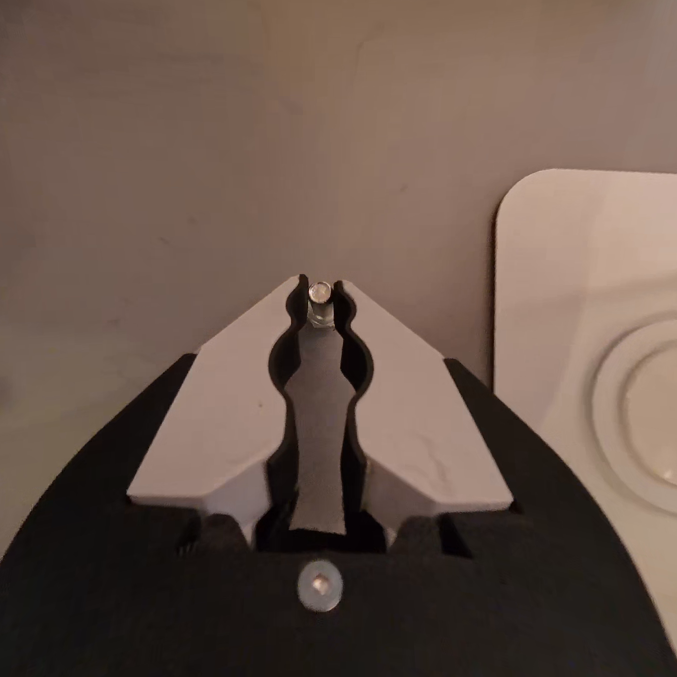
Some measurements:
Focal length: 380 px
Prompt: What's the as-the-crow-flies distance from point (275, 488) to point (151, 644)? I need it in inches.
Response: ~1.2 in

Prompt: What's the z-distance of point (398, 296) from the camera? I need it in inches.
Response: 7.4 in or so.

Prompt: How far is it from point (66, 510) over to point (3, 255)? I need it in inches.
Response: Straight line: 7.3 in.

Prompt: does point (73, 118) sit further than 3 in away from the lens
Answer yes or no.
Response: Yes

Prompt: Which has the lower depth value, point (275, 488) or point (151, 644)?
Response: Point (151, 644) is nearer.

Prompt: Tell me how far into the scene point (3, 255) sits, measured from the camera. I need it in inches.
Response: 7.1 in, roughly.

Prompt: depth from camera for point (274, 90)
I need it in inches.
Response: 7.5 in from the camera.

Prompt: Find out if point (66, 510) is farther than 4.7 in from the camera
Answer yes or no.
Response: No

